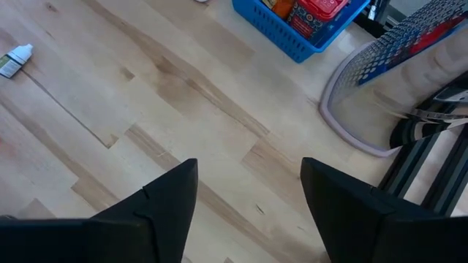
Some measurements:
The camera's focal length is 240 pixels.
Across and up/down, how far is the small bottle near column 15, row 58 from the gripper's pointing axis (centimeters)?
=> left: 26.9 cm and up: 3.6 cm
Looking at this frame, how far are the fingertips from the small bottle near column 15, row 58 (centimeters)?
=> roughly 33.5 cm
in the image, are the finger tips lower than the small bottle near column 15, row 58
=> yes
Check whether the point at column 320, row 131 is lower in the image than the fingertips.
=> no
